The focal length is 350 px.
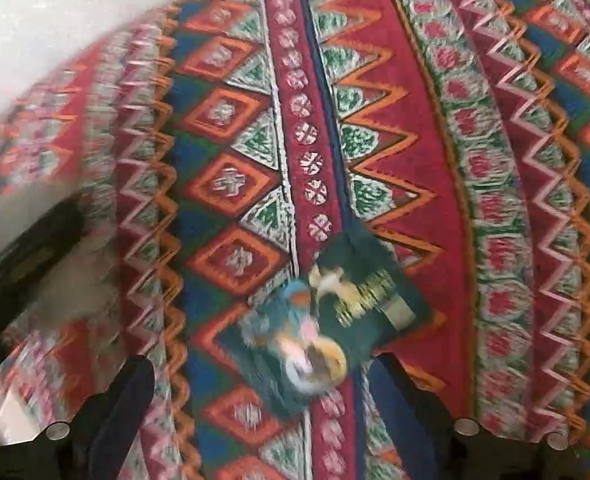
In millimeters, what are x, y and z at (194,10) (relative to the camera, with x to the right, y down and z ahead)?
(-72, -180, 218)

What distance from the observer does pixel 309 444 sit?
0.163m

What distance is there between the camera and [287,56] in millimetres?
192

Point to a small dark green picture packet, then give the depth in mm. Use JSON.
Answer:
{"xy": [327, 315], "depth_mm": 162}

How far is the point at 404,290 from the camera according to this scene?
159 millimetres

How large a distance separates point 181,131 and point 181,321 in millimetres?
115

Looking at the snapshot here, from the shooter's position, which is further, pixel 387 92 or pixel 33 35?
pixel 33 35

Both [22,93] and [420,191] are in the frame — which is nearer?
[420,191]

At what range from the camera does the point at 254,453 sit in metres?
0.170

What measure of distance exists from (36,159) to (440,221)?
314 millimetres

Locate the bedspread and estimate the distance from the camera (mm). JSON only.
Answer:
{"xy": [524, 202], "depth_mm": 153}

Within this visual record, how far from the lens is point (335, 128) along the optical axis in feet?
0.587

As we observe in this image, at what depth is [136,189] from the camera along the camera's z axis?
203mm

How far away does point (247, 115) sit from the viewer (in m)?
0.191

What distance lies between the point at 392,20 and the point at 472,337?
0.189 metres

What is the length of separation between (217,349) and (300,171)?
0.348ft

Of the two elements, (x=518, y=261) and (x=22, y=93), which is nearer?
(x=518, y=261)

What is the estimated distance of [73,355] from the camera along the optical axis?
0.202 metres

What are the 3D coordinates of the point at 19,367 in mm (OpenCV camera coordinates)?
(-242, 109, 218)
